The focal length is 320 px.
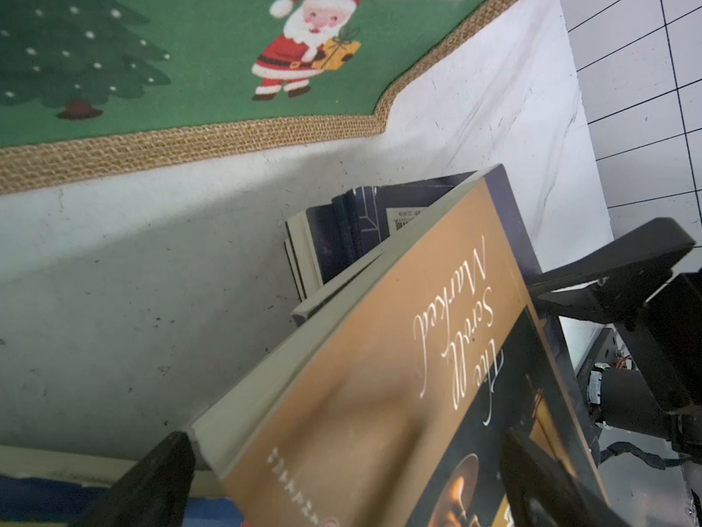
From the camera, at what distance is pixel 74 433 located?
10.8cm

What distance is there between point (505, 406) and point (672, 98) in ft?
1.921

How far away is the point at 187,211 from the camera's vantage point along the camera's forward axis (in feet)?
0.452

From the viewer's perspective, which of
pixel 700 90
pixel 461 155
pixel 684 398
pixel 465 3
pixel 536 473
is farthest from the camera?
pixel 700 90

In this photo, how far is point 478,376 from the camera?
0.127 metres

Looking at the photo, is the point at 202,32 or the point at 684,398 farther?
the point at 684,398

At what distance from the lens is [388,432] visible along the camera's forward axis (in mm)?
95

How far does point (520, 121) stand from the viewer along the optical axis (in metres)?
0.354

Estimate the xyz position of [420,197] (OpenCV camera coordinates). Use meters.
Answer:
(0.035, -0.031, 0.162)

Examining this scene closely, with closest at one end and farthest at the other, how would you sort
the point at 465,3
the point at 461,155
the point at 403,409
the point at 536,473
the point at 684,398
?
the point at 536,473, the point at 403,409, the point at 465,3, the point at 684,398, the point at 461,155

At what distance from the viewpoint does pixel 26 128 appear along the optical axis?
0.097 meters

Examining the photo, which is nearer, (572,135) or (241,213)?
(241,213)

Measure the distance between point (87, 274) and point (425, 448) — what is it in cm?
13.4

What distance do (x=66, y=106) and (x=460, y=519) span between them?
7.19 inches

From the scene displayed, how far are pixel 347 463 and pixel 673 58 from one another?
665mm

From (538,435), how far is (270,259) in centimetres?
15.1

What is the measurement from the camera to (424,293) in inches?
4.47

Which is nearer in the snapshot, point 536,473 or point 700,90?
point 536,473

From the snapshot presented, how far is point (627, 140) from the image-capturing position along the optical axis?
0.521 m

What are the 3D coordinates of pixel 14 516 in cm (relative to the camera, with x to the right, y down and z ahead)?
(-9.2, 6.5, 8.2)

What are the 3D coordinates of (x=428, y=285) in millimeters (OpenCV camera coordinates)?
(28, 8, 115)

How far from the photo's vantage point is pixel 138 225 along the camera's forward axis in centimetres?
12.6

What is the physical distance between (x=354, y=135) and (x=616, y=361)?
1.557ft
